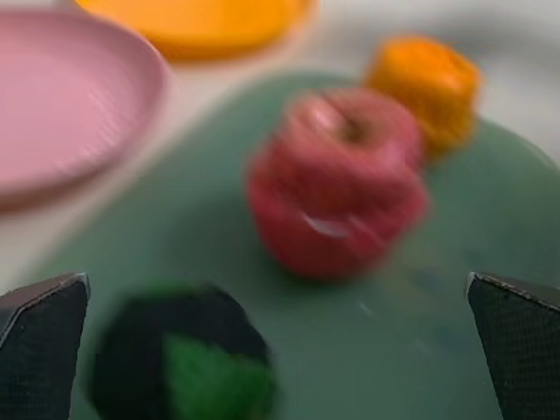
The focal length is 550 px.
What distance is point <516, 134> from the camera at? 363 millimetres.
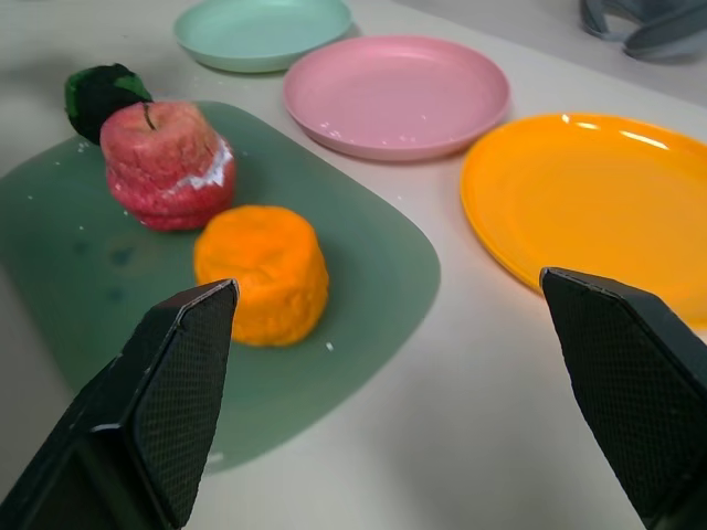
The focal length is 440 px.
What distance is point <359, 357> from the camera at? 225 millimetres.
